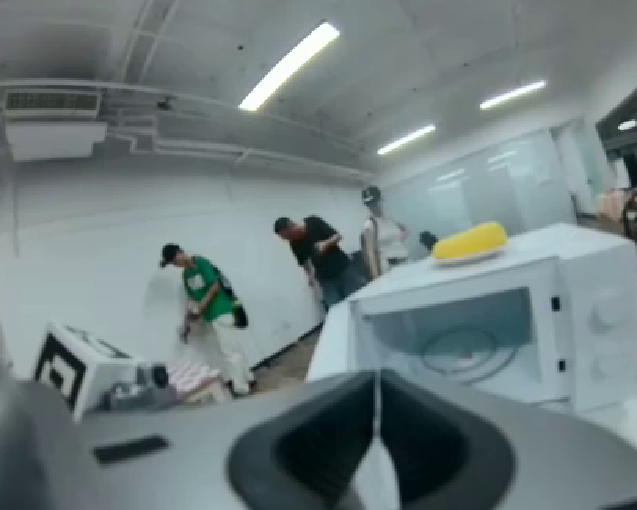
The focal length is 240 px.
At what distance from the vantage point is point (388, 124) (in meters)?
4.883

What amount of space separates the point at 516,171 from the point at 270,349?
5.681 metres

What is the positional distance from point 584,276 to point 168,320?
325.2cm

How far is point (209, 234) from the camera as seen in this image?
315.3 cm

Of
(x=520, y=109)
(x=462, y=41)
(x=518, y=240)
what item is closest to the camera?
(x=518, y=240)

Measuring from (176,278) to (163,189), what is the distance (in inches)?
44.56

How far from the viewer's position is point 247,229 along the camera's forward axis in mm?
3542

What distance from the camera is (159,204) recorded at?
9.129 ft

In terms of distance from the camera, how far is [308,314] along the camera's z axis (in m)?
3.923

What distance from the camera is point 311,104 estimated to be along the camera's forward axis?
12.790 ft

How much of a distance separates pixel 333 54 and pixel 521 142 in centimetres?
408.0

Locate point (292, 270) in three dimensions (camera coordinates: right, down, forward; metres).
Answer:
(-0.427, 0.254, 3.930)

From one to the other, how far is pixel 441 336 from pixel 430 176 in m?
5.474

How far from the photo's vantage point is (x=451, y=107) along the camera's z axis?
170.57 inches

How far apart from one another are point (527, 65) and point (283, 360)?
6.760 metres

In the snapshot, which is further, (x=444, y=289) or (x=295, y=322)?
(x=295, y=322)

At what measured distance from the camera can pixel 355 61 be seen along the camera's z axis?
9.778ft

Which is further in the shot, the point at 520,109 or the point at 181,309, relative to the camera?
the point at 520,109

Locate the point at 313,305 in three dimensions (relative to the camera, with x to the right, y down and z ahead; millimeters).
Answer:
(-107, 853, 4034)

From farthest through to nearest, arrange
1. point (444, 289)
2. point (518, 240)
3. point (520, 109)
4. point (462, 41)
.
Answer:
point (520, 109) > point (462, 41) > point (518, 240) > point (444, 289)

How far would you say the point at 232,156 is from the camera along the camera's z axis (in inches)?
122.50

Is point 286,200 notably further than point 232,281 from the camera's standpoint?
Yes

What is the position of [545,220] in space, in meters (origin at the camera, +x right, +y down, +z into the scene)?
(4.507, -0.733, 3.381)
